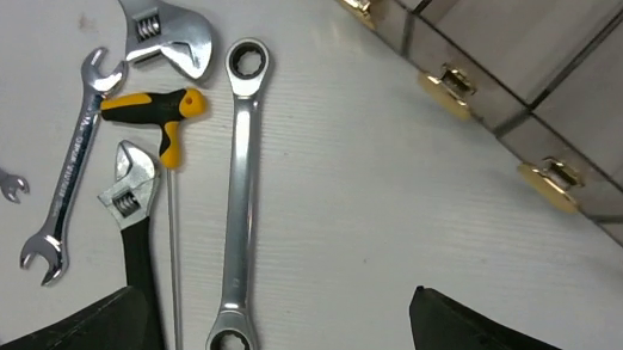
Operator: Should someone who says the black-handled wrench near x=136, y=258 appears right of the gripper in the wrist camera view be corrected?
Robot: yes
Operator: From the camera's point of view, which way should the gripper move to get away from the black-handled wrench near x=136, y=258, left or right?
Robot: right
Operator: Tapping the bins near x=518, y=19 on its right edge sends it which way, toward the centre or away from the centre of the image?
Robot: toward the centre
